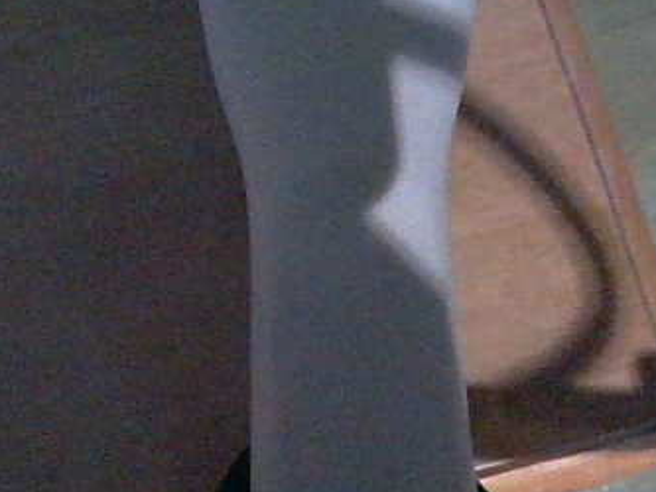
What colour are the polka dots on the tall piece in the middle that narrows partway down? It has no polka dots; it's plain
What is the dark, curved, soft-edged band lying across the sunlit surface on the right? It looks like a shadow cast on the surface.
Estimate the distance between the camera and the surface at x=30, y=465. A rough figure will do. 135 mm
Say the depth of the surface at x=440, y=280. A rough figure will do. 84 mm
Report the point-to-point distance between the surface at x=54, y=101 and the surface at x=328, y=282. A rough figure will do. 97 mm
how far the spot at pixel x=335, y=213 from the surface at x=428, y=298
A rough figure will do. 13 mm
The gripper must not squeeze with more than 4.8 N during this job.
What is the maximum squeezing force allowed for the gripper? 4.8 N
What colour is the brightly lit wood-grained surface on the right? Light brown or tan
